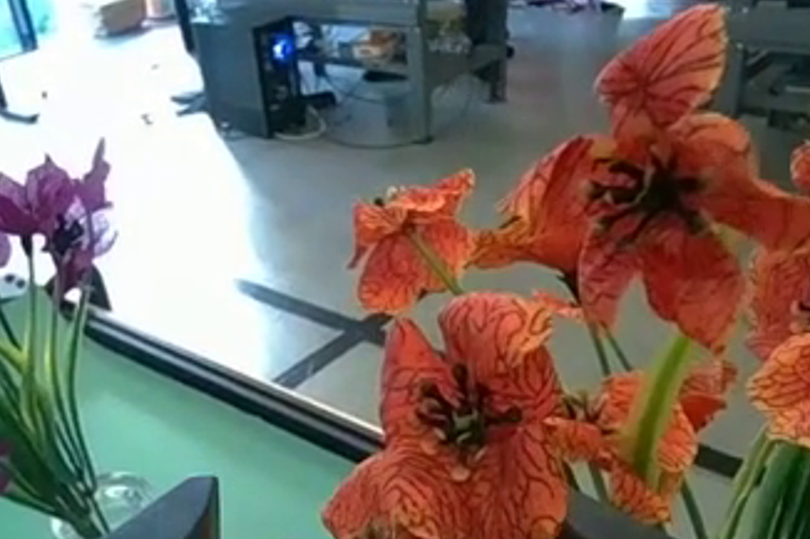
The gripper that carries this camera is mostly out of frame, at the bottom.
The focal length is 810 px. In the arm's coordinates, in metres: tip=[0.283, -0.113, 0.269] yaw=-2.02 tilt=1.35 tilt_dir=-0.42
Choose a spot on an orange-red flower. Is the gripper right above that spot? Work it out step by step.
Orange-red flower: pixel (470, 398)
Where the gripper would land: (387, 517)
Offset right in the picture ≈ 0.011 m
Offset up in the picture ≈ -0.007 m (as if seen from straight overhead; perspective puts the point's pixel above the landing spot)
Picture right, in the arm's axes = (cos(yaw), sin(yaw)) = (cos(-2.02), sin(-2.02)) = (-0.434, -0.901)
Picture up, in the arm's axes = (-sin(yaw), cos(yaw)) = (0.901, -0.434)
Move = offset right × picture right + offset up × picture up = 0.011 × (-0.434, -0.901) + (-0.007) × (0.901, -0.434) = (-0.011, -0.007) m
New position = tip + move = (0.283, -0.113) + (-0.011, -0.007) = (0.272, -0.120) m
Distance to move = √((-0.011)² + (-0.007)²) = 0.013 m
Lined up (within 0.02 m)? 0.013 < 0.02, so yes
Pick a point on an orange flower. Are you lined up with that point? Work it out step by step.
Orange flower: pixel (416, 212)
Where the gripper would land: (387, 517)
Offset right in the picture ≈ 0.013 m
Offset up in the picture ≈ 0.083 m
Picture right, in the arm's axes = (cos(yaw), sin(yaw)) = (cos(-2.02), sin(-2.02)) = (-0.434, -0.901)
Picture up, in the arm's axes = (-sin(yaw), cos(yaw)) = (0.901, -0.434)
Move = offset right × picture right + offset up × picture up = 0.013 × (-0.434, -0.901) + 0.083 × (0.901, -0.434) = (0.069, -0.048) m
New position = tip + move = (0.283, -0.113) + (0.069, -0.048) = (0.352, -0.161) m
Distance to move = √(0.069² + (-0.048)²) = 0.084 m
Lined up (within 0.02 m)? 0.084 ≥ 0.02, so no
